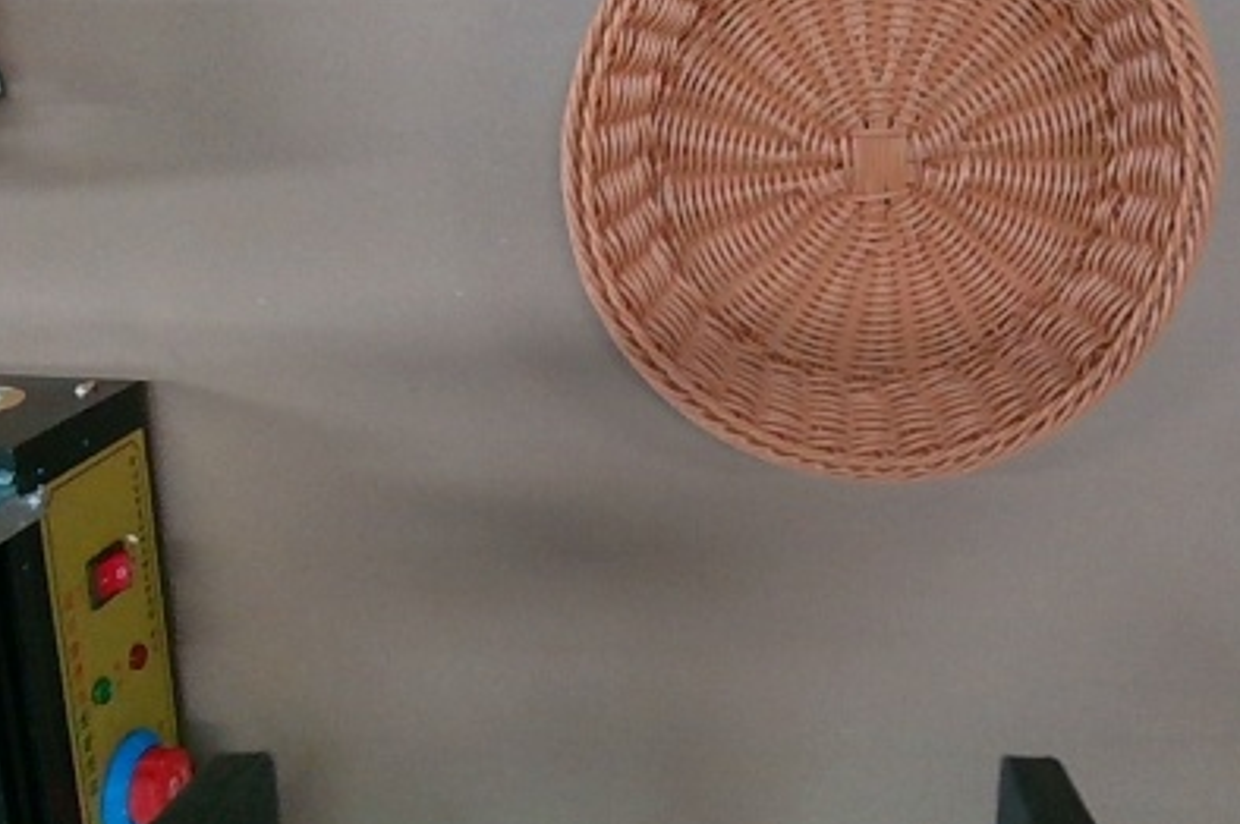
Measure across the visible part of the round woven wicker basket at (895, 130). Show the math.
Physical size ≈ 28.9 cm
Edge pixels: (564, 149), (1216, 149)
Size in pixels = 1216 - 564 = 652 px
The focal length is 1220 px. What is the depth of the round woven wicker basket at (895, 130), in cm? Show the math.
Distance = focal length * physical size / size in pixels = 1220 * 28.9 / 652 = 54.1 cm
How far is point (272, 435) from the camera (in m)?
0.651
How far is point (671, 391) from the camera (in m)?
0.579
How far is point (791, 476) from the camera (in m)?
0.646
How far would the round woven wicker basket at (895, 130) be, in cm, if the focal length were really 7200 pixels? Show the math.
Distance = focal length * physical size / size in pixels = 7200 * 28.9 / 652 = 319.1 cm
